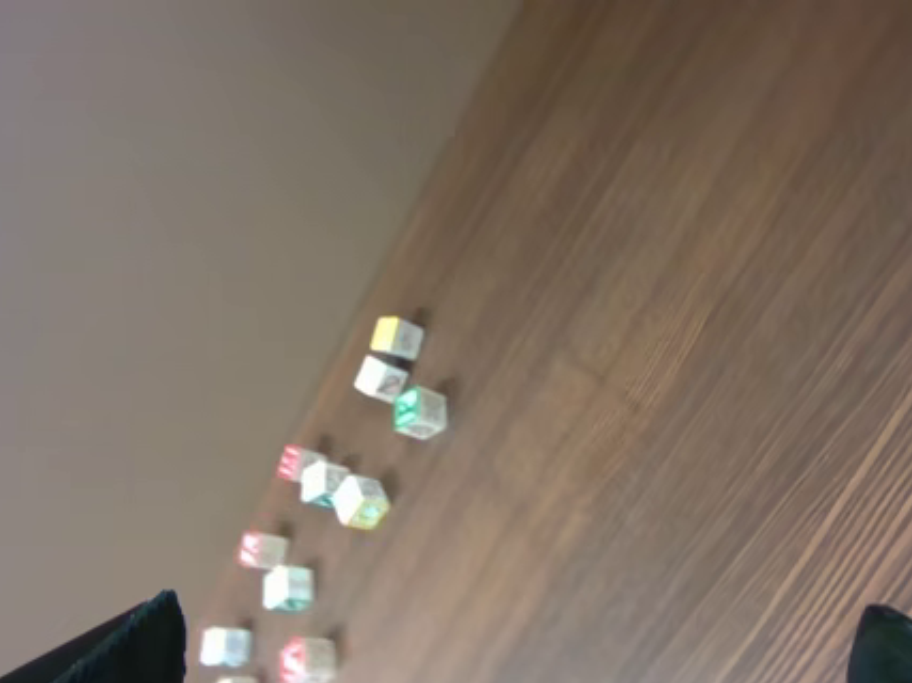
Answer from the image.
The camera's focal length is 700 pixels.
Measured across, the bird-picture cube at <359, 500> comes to 1.7 inches.
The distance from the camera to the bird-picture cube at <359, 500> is 21.9 inches.
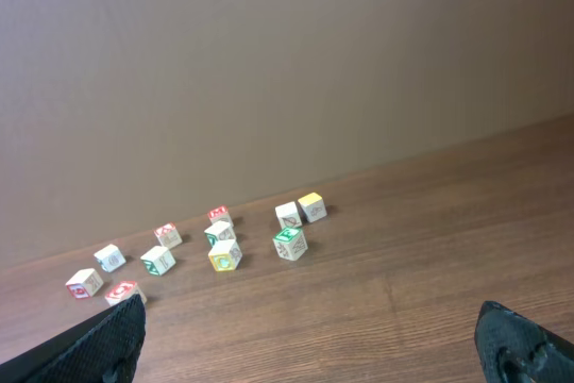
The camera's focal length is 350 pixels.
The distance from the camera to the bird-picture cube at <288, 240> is 17.1 inches.
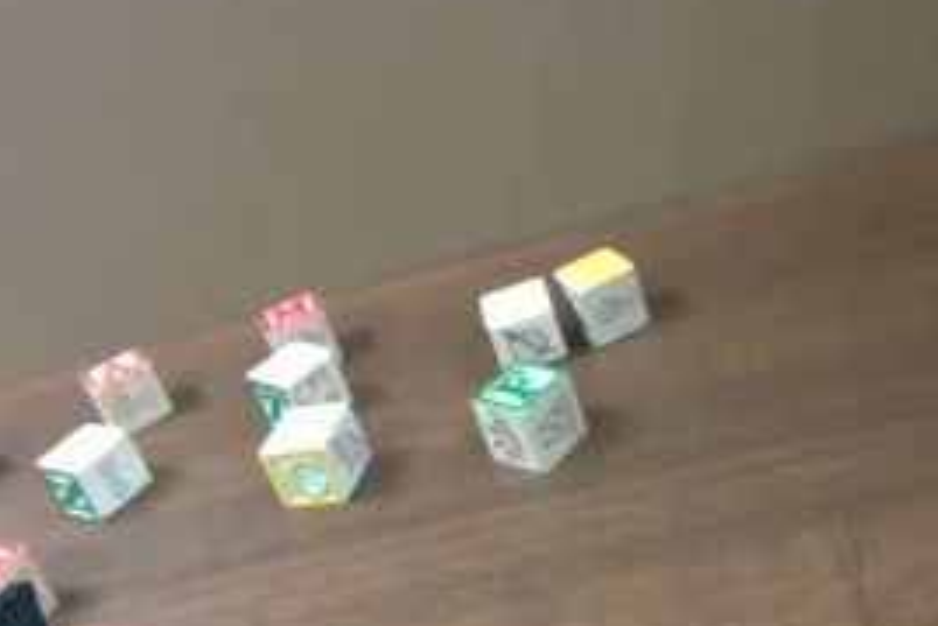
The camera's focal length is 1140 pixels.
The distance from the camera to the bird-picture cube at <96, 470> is 19.4 inches.
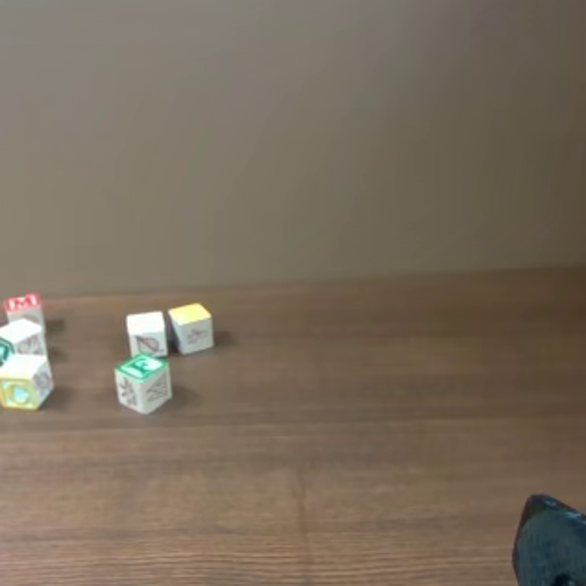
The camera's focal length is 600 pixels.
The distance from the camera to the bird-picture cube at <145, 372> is 17.1 inches.
